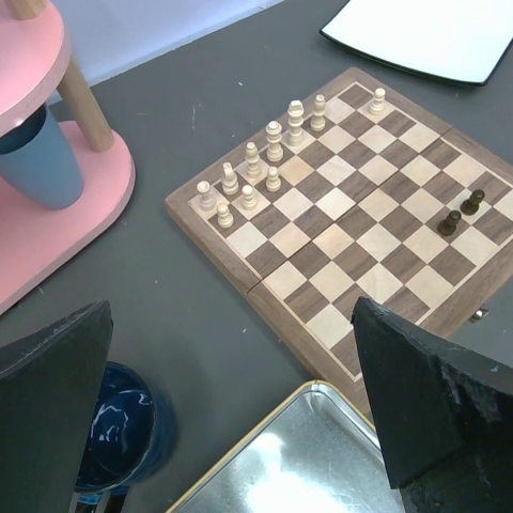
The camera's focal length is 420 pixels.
lateral correction for the pale cream chessmen at (276, 152) - Right
lateral correction for the board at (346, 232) - Right
lateral gap from the fingertips to the dark brown pawn at (470, 205) - 226 mm right
gripper approach offset of the board - 198 mm
the pale cream chessmen at (276, 152) distance from lens - 445 mm
